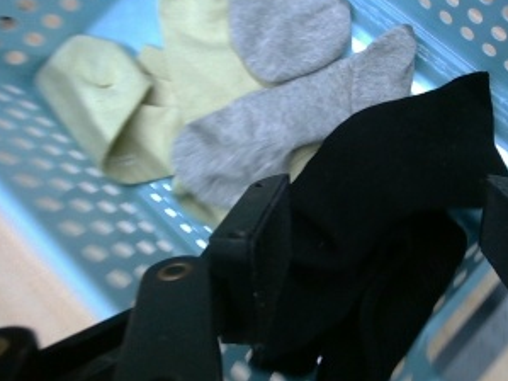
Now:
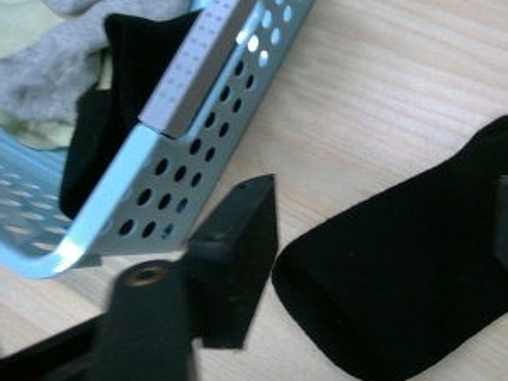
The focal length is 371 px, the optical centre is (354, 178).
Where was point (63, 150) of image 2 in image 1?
hidden
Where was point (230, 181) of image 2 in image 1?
hidden
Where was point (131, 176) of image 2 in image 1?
out of view
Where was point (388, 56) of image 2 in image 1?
out of view
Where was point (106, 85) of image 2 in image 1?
[293, 181]
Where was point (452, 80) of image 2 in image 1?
out of view
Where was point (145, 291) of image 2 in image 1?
on the gripper
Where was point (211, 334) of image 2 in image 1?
on the gripper
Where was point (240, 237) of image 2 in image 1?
on the gripper
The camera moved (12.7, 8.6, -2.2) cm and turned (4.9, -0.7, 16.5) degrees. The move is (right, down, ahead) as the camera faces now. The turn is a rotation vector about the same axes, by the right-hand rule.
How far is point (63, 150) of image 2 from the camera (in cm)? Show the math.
Match in image 1: hidden, so can't triangulate
Estimated depth ≈ 22.9 cm
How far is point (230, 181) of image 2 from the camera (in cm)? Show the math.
Match in image 1: hidden, so can't triangulate
Estimated depth ≈ 21.5 cm
